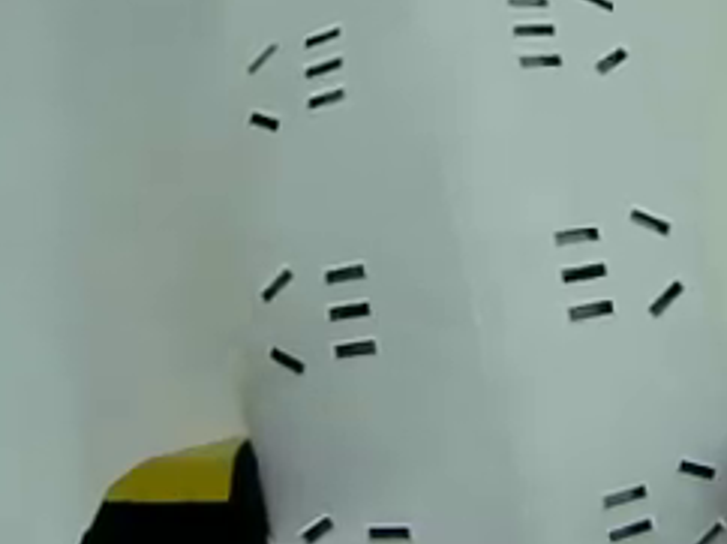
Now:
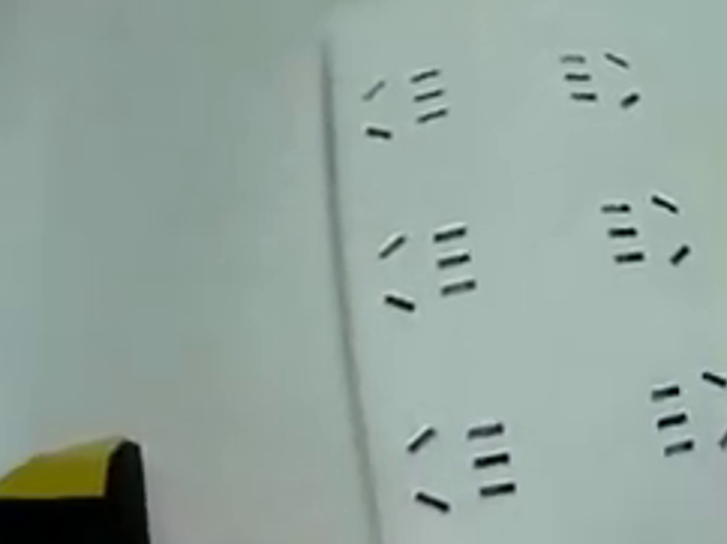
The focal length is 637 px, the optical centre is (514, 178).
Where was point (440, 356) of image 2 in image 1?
[334, 431]
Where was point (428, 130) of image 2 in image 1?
[322, 119]
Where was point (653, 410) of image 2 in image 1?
[606, 519]
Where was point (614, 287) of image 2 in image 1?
[564, 351]
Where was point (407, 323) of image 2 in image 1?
[295, 385]
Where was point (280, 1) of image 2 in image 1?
out of view
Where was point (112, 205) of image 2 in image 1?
[18, 200]
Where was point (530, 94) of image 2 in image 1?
[463, 61]
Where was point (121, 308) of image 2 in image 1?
[33, 320]
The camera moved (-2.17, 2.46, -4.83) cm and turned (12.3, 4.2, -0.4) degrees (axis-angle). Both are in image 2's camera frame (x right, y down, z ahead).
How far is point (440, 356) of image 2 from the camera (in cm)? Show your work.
In image 1: (334, 431)
Lens distortion: too large to triangulate
Depth by eye ≈ 13.4 cm
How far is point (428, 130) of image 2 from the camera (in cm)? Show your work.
In image 1: (322, 119)
Lens distortion: small
With the camera's turn undone = (322, 119) rotated by (-12.3, -4.2, 0.4) degrees = (269, 255)
Parallax in x = 269 - 428 = -159 px
Pixels from centre = 269 - 514 = -245 px
Depth = (focal length × move right - pixels from centre × move ahead) / parallax = (637 × (-2.17) - (-245) × (-4.83)) / (-159) = (-1382.29 - 1183.35) / (-159) = -2565.64 / (-159) = 16.1 cm
